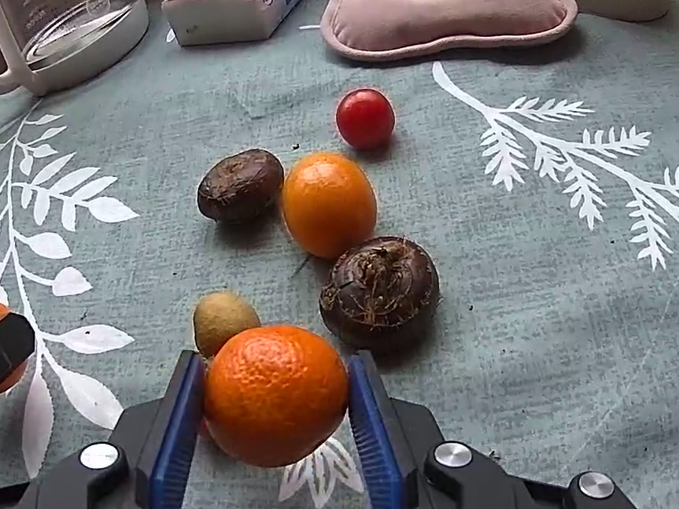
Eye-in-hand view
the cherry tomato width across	0.030 m
